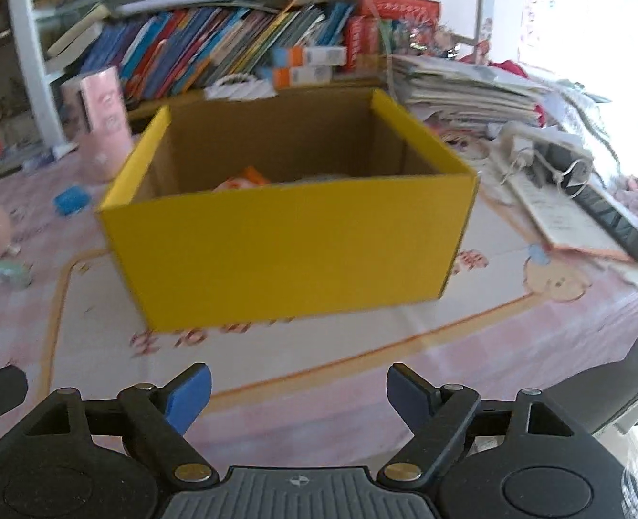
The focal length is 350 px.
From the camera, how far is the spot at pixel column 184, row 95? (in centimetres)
~65.0 centimetres
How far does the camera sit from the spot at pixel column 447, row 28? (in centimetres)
~69.8 centimetres
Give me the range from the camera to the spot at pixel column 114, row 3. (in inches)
~20.3 inches
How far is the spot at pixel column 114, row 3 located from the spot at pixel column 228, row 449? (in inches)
~32.6 inches
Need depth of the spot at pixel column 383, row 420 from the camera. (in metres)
~0.220 metres
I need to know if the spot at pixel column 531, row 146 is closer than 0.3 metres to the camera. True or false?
false
